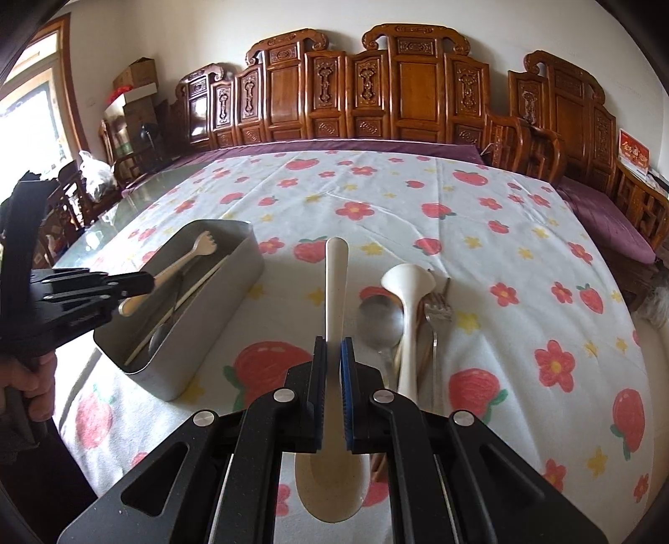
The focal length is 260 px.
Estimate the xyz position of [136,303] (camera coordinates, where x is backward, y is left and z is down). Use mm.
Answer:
(-188, 182, 20)

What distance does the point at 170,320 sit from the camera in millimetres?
251

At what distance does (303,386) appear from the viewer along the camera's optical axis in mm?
88

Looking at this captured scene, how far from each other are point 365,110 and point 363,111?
11 millimetres

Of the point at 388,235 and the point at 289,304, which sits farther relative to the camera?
the point at 388,235

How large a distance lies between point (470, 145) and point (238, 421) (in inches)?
50.76

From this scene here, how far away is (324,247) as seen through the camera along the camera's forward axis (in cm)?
31.7

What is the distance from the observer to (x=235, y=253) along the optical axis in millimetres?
240

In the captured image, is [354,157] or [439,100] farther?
[439,100]

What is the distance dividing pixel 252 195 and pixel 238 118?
1.238m

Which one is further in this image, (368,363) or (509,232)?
(509,232)

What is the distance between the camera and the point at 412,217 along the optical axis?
1.149 feet

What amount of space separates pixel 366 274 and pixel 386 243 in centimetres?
6.1

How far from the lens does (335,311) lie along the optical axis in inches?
4.95

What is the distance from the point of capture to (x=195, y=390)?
193 millimetres

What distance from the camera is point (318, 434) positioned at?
0.068 meters

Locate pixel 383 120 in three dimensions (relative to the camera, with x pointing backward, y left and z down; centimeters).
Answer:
(-104.5, -24.3, -77.9)

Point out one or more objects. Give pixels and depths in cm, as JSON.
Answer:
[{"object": "steel spoon", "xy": [378, 322], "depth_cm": 21.7}, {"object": "white cloth", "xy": [481, 234], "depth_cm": 31.0}, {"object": "cream ceramic spoon", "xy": [337, 293], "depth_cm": 13.1}, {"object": "white ladle-shaped spoon", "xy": [408, 309], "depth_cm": 21.4}, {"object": "steel fork", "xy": [436, 318], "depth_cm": 20.4}, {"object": "carved dark wooden bench", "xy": [397, 96], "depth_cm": 95.5}]
